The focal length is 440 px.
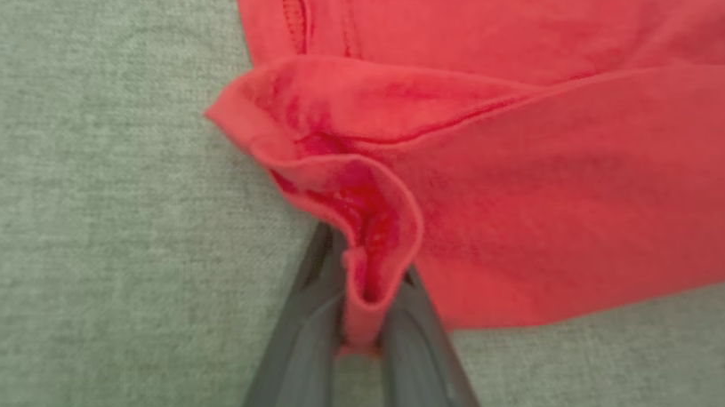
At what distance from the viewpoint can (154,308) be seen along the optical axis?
0.082 meters

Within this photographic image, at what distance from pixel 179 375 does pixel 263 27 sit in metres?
0.085

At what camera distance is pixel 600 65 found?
0.132 m

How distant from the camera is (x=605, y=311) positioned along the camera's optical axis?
0.108 meters

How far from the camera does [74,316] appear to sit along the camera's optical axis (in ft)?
0.257

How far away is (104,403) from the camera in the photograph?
75 millimetres

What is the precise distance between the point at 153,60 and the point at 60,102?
2.3cm

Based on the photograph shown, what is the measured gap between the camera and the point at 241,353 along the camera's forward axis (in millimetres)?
84

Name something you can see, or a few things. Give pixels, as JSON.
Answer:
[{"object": "garment", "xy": [571, 164]}]

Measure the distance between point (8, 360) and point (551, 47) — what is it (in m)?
0.157

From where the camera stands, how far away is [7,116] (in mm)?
87

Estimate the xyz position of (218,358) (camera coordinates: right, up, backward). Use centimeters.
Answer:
(-2.8, -3.1, -8.3)

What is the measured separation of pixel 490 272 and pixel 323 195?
0.043 m

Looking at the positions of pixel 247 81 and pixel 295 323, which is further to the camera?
pixel 247 81

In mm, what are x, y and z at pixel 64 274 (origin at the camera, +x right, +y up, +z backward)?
(-58, -14, -80)

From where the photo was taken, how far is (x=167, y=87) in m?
0.099

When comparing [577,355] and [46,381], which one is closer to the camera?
[46,381]

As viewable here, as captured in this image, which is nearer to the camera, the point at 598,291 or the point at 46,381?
the point at 46,381
